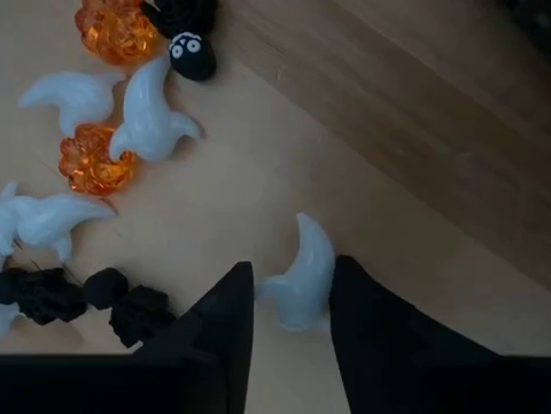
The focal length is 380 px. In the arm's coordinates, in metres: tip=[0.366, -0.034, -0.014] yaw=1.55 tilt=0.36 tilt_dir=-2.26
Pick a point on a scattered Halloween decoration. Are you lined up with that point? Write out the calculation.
Scattered Halloween decoration: pixel (181, 17)
Where the gripper would land: (289, 272)
Error right in the image ≈ -0.028 m
Error up in the image ≈ 0.069 m
Image right, in the arm's axes = (cos(yaw), sin(yaw)) = (cos(1.55), sin(1.55)) = (0.021, 1.000)
Image up, in the arm's axes = (-sin(yaw), cos(yaw)) = (-1.000, 0.021)
Move = error right * image right + error up * image up = -0.028 * (0.021, 1.000) + 0.069 * (-1.000, 0.021) = (-0.070, -0.027) m
New position = tip + move = (0.366, -0.034) + (-0.070, -0.027) = (0.296, -0.061) m
Distance to move = sqrt((-0.070)^2 + (-0.027)^2) = 0.075 m
Lined up (within 0.02 m)? 0.075 >= 0.02, so no
